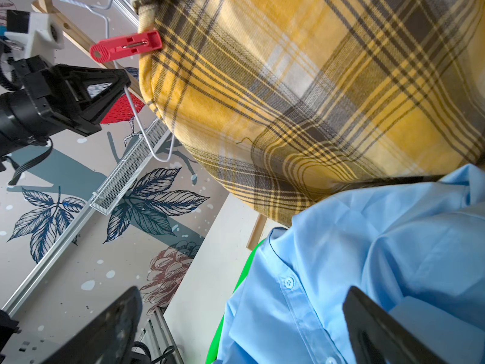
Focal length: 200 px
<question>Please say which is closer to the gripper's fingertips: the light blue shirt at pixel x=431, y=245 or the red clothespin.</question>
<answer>the light blue shirt</answer>
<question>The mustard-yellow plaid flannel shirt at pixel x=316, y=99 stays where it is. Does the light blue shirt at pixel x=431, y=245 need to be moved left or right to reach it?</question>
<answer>left</answer>
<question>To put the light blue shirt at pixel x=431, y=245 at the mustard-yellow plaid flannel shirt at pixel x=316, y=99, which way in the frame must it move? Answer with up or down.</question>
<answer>up</answer>
